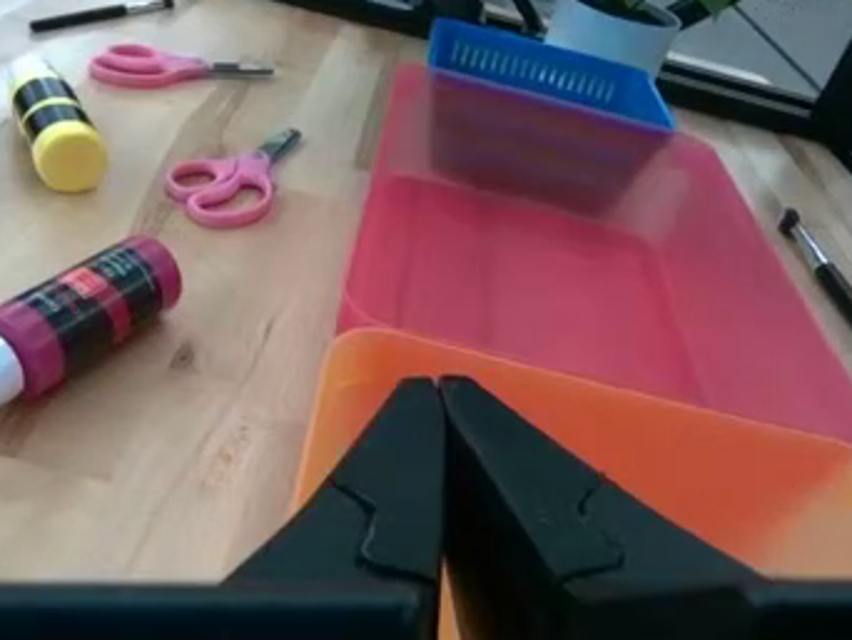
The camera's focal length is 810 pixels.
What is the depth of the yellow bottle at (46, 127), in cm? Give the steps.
Physical span: about 2.9 cm
Opposite edges: (26, 137), (82, 110)
Apparent span = sqrt((82 - 26)^2 + (137 - 110)^2) = 62 px
Depth = focal length * physical span / apparent span = 810 * 2.9 / 62 = 37.9 cm
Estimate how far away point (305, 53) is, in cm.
62.5
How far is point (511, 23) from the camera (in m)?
0.724
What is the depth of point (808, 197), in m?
0.608
